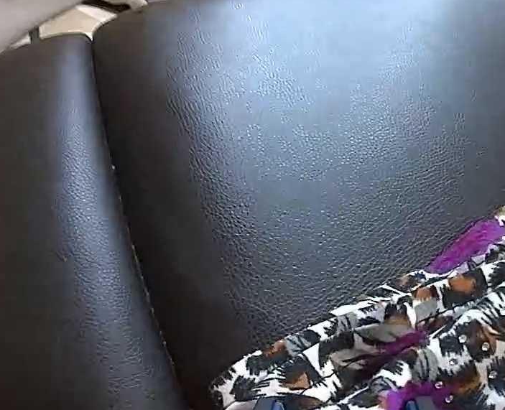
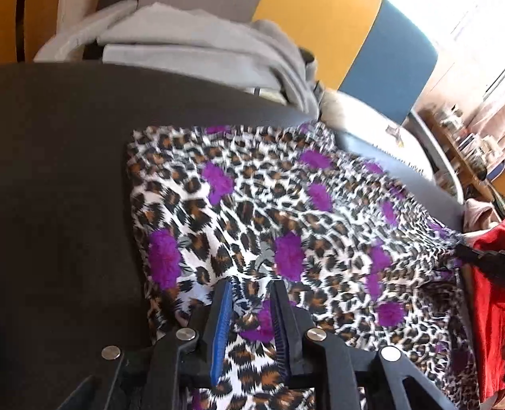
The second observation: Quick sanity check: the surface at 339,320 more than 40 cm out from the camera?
No
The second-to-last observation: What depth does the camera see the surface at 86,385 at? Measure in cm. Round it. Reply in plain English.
14 cm, roughly.
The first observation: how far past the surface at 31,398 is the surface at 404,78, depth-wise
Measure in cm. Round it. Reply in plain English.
Depth difference is 10 cm.
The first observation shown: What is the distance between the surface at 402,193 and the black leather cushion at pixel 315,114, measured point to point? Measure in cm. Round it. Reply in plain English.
Estimated: 6 cm.
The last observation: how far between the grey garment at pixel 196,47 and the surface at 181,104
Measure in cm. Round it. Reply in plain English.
Around 34 cm, point to point.
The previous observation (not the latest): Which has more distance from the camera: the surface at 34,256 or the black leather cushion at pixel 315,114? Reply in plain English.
It would be the black leather cushion at pixel 315,114.
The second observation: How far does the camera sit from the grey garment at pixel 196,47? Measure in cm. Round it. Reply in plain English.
48 cm from the camera.
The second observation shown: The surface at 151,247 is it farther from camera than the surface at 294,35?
No
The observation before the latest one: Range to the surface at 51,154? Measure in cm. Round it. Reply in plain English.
Around 20 cm.
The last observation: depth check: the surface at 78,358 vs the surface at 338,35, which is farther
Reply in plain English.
The surface at 338,35 is further.
